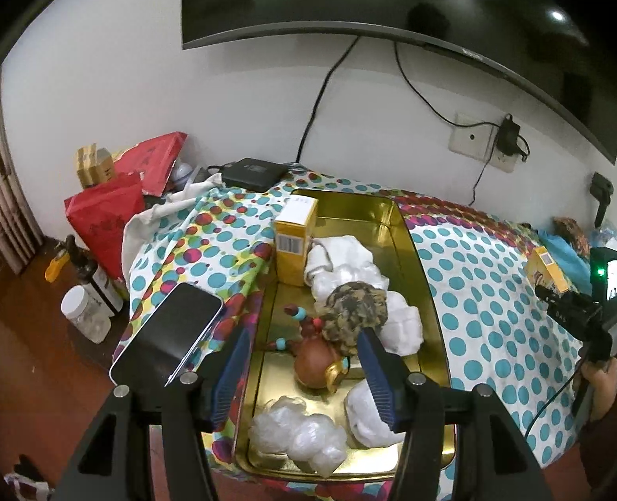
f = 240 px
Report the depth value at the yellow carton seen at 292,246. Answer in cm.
23.4 centimeters.
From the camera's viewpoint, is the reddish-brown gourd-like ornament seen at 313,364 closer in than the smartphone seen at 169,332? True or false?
True.
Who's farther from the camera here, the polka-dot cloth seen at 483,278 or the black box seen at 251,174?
The black box.
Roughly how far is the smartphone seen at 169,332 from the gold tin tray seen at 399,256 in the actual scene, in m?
0.297 meters.
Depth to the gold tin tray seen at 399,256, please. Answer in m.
0.309 meters.
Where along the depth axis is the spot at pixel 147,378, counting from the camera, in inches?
6.8 inches.
